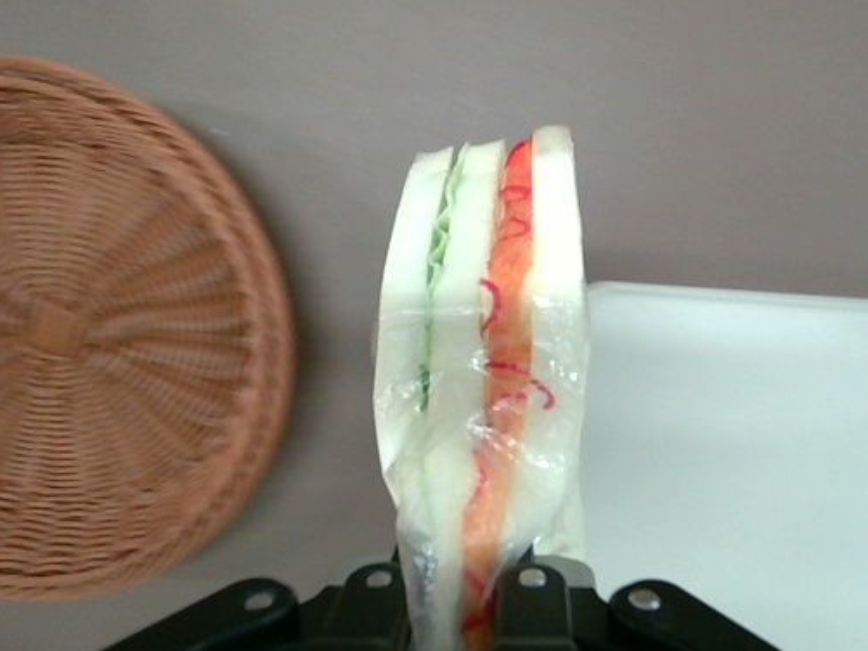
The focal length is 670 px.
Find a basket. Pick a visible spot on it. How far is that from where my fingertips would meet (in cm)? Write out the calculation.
Where the fingertips would meet: at (476, 525), depth ≈ 16.3 cm
Basket: at (130, 335), depth ≈ 39.4 cm
Ahead = object depth − fingertip depth = 39.4 − 16.3 = 23.1 cm
Right of the fingertips ≈ -22.1 cm
Down from the fingertips ≈ -3.8 cm
Total distance = √(ahead² + right² + down²) = √(23.1² + (-22.1)² + (-3.8)²) = 32.2 cm
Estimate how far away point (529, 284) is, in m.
0.157
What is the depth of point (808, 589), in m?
0.446
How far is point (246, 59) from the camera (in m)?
0.391
